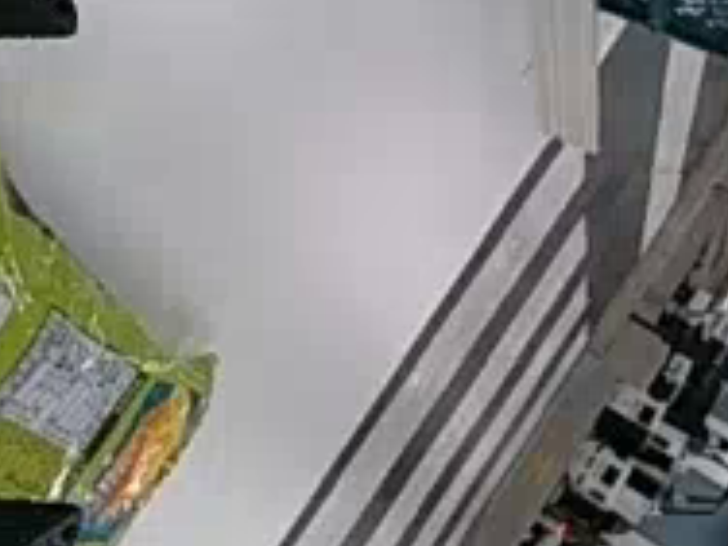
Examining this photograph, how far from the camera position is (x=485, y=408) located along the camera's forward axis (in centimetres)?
468.4

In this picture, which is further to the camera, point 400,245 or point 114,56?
point 400,245

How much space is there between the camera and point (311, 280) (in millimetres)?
511

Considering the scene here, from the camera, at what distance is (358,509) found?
11.943 feet

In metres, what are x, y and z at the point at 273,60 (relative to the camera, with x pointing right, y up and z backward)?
(-0.041, 0.096, -0.377)

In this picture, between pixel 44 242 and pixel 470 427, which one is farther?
pixel 470 427

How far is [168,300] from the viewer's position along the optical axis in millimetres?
404

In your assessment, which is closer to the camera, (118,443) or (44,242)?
(44,242)

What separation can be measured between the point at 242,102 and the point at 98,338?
141 millimetres

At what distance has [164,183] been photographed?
0.361 meters

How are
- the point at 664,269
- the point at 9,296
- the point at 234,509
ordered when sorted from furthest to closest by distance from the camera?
1. the point at 664,269
2. the point at 234,509
3. the point at 9,296

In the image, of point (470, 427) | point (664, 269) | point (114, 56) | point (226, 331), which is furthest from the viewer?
point (664, 269)

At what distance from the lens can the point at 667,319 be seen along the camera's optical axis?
7.196m

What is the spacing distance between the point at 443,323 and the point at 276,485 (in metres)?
2.722

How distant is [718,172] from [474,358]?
3987 mm

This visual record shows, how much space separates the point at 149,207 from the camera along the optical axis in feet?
1.185

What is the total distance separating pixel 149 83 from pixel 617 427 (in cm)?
937.2

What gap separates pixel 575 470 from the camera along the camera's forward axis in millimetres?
9008

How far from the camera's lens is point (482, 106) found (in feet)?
1.935

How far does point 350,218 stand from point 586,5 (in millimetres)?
219

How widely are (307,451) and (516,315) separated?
3715 mm

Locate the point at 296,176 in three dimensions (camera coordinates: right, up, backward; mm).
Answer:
(-35, 51, -441)

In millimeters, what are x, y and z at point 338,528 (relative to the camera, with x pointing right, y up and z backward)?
(-105, -1065, -3517)
